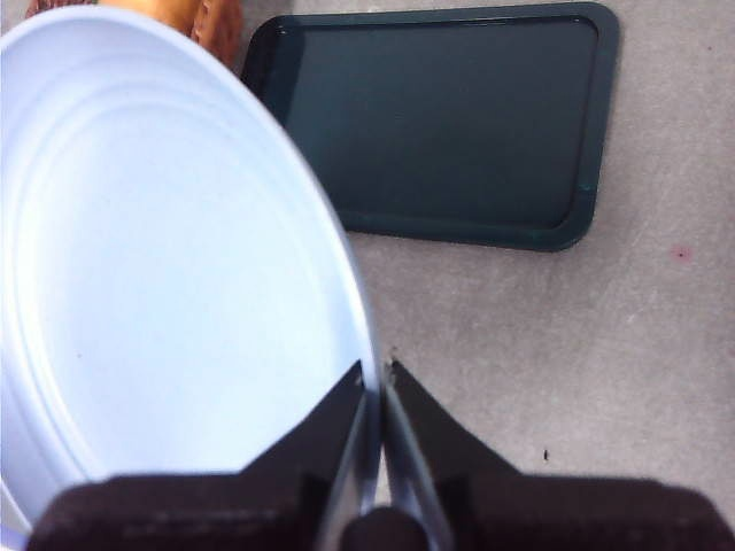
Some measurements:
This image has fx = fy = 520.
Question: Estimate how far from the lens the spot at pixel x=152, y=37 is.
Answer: In this image, the depth of the spot at pixel x=152, y=37 is roughly 13.6 cm.

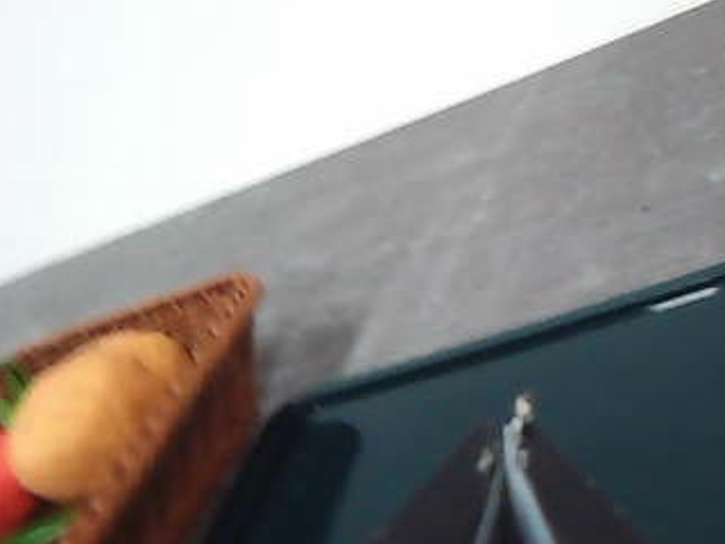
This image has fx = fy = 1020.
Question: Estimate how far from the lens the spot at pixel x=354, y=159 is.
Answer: In this image, the depth of the spot at pixel x=354, y=159 is roughly 83.1 cm.

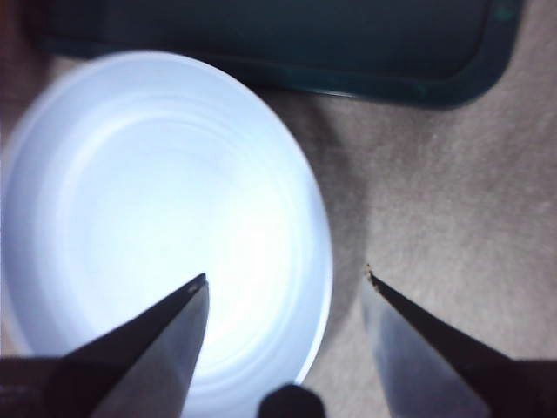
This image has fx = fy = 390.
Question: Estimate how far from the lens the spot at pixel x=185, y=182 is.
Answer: In this image, the depth of the spot at pixel x=185, y=182 is roughly 21.2 cm.

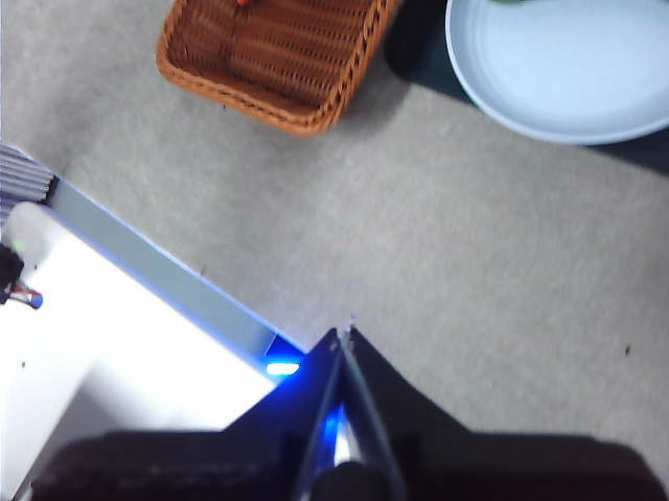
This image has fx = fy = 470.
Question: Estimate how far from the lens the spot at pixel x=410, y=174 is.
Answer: In this image, the depth of the spot at pixel x=410, y=174 is roughly 38.1 cm.

